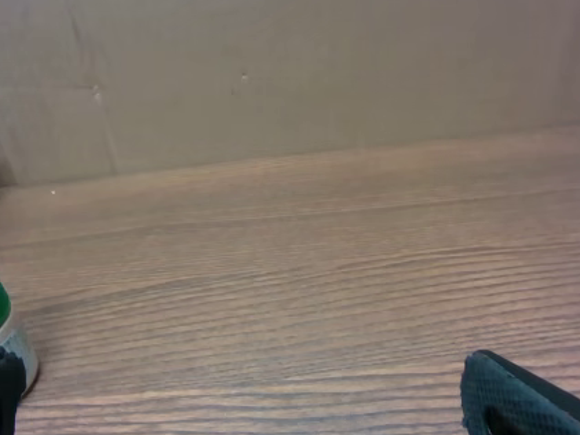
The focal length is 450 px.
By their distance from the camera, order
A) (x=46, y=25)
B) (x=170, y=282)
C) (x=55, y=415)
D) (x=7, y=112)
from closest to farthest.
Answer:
(x=55, y=415) → (x=170, y=282) → (x=46, y=25) → (x=7, y=112)

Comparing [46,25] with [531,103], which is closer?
[46,25]

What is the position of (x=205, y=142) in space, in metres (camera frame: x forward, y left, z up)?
(0.605, 0.116, 0.103)

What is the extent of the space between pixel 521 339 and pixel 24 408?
0.341 metres

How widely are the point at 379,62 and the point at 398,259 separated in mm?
293

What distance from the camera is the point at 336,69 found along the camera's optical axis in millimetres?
577

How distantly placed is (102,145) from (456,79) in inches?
18.98

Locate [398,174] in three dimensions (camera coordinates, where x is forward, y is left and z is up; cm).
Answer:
(55.2, -13.0, 5.3)

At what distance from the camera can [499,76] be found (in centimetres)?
60.8

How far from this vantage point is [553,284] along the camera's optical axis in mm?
368

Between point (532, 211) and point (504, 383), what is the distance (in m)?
0.428

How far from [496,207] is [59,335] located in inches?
16.85

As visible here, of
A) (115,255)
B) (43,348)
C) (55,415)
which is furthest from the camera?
(115,255)

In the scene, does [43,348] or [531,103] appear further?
[531,103]

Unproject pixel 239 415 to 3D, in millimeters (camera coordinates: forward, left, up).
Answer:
(278, 32, -123)

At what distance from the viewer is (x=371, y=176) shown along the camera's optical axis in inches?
21.61

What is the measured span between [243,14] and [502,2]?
0.317 m

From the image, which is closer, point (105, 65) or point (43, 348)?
point (43, 348)

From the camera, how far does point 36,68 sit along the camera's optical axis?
1.737 ft

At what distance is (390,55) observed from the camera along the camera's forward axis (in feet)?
1.891

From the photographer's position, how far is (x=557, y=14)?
57.8 cm

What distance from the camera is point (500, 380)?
0.283ft

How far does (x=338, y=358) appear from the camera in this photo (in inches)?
12.30
